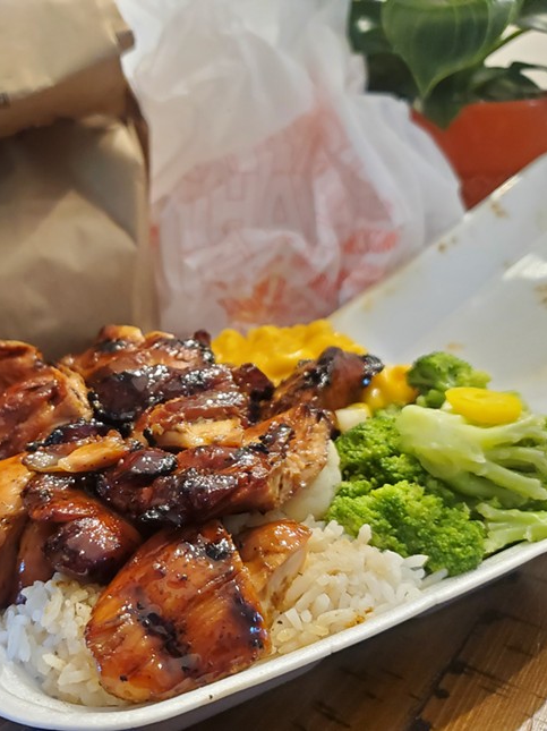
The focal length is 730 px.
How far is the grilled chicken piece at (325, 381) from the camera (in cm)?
33.0
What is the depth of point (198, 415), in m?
0.294
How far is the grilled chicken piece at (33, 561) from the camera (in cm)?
25.3
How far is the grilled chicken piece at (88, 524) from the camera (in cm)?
24.4
